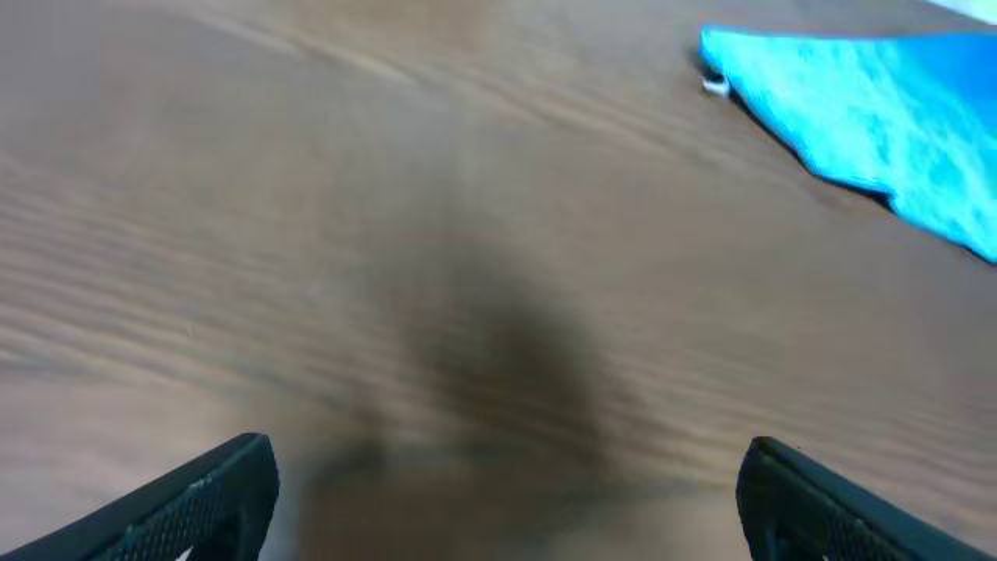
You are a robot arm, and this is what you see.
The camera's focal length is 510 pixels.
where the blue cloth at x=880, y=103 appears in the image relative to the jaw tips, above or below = above
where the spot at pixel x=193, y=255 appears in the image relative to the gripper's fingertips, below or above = above
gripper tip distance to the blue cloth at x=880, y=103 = 44.8 centimetres
